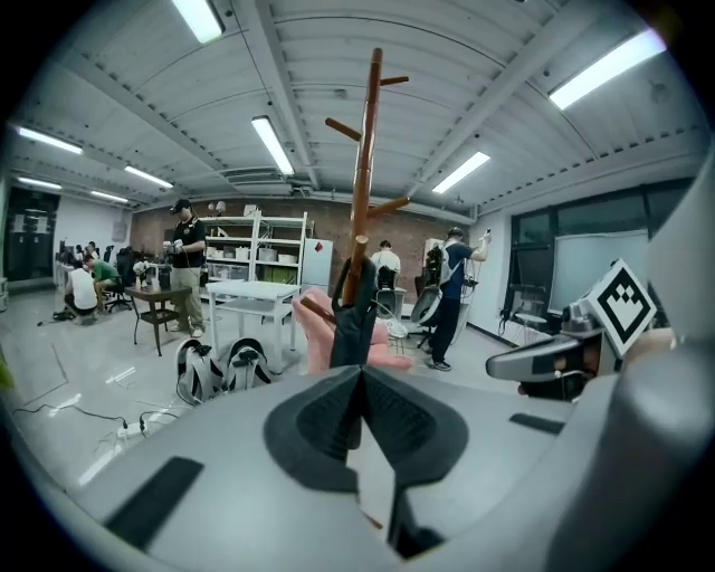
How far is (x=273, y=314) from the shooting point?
132.6cm

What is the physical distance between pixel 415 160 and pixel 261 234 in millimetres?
3149

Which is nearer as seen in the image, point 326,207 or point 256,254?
point 256,254

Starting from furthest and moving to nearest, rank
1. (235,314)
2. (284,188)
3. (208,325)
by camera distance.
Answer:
(284,188) > (235,314) > (208,325)

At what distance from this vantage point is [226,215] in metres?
3.157

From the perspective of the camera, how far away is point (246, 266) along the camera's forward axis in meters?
2.785

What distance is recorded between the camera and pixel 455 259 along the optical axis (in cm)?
159.7

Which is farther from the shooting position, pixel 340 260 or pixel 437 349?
pixel 340 260

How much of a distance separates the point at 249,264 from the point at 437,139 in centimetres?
350.7

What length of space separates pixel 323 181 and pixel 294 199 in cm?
75.2

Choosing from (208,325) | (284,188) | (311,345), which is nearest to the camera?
(311,345)

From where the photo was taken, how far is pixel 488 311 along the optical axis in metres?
2.855

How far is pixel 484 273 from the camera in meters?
3.066

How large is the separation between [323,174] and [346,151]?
2.845 ft

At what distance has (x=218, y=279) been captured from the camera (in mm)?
2737

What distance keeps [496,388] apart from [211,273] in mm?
4720

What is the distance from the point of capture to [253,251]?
2.704m

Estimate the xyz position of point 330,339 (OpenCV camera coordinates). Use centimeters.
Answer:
(-13.1, 25.1, 73.6)

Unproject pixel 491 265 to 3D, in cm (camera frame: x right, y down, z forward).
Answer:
(269.2, -38.1, 290.3)

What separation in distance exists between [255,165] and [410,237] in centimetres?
340.2

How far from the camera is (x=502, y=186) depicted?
2158 mm

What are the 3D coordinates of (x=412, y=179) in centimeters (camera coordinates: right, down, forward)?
(96.4, -187.9, 265.0)
